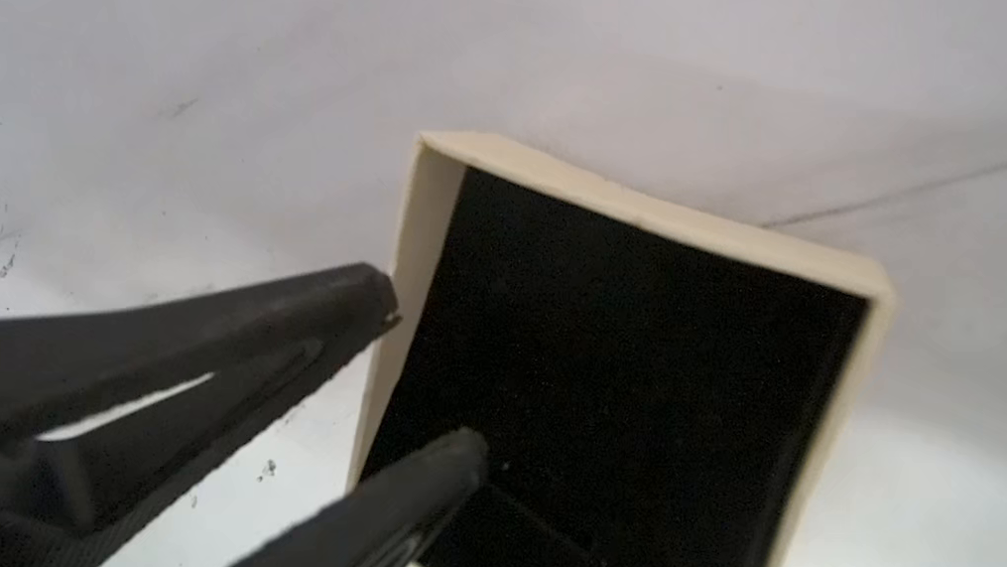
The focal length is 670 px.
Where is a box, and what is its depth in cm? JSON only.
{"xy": [648, 343], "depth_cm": 11.7}
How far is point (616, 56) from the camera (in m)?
0.146
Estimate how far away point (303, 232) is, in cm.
18.9
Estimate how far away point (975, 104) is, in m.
0.119
